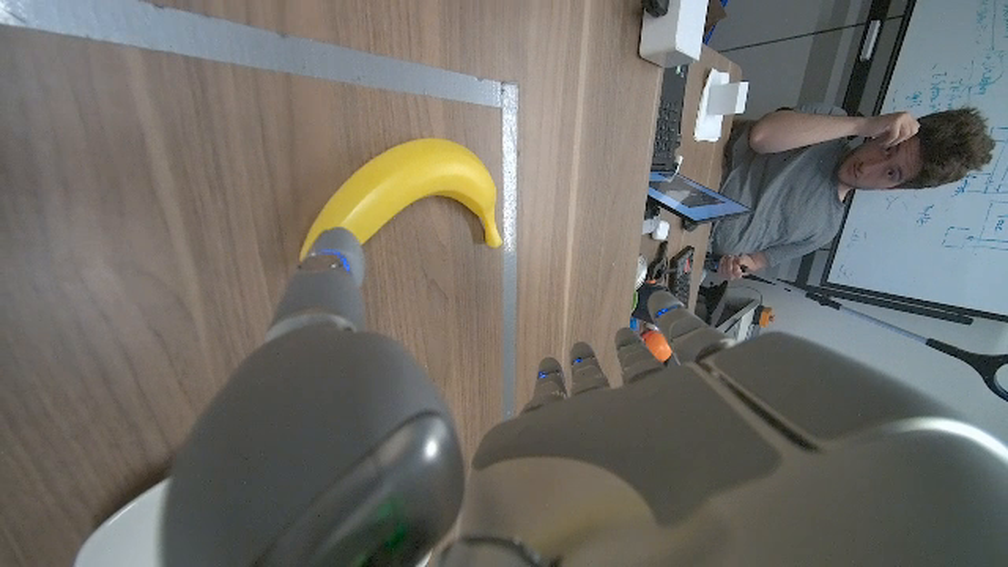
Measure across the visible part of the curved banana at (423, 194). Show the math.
True size ~ 12.8 cm
Edge pixels: (329, 201), (494, 190)
Size in pixels = sqrt((494 - 329)**2 + (201 - 190)**2) = 165 px
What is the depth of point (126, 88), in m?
0.17
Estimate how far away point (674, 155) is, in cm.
84.7
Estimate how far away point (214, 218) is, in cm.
20.0
